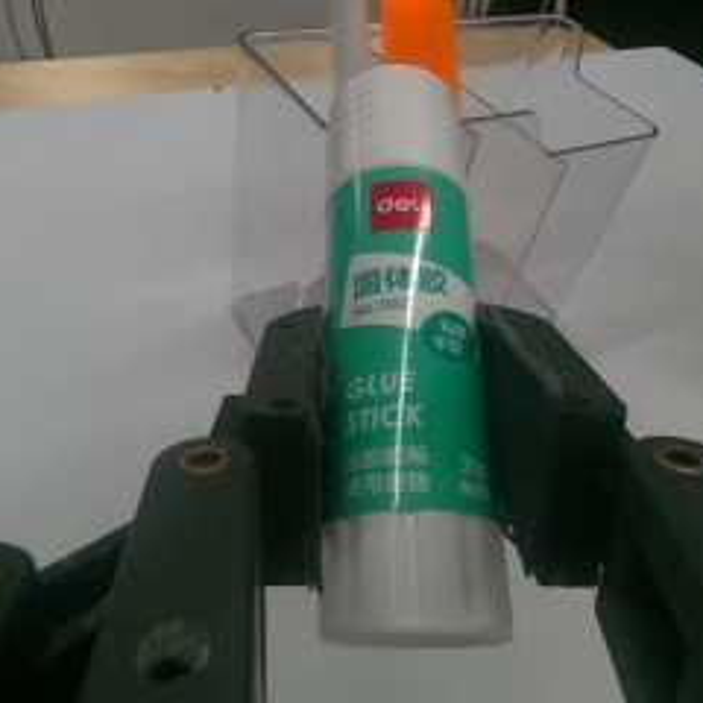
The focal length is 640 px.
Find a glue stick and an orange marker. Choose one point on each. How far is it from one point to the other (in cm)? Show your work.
Glue stick: pixel (417, 593), depth ≈ 7.1 cm
Orange marker: pixel (420, 33), depth ≈ 18.5 cm
Gap across the image ≈ 12.1 cm
Depth gap = 18.5 - 7.1 = 11.4 cm
Distance = √(gap across the image² + depth gap²) = √(12.1² + 11.4²) = 16.6 cm
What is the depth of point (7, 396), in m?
0.205
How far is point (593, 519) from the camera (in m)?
0.069
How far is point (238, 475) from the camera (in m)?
0.061
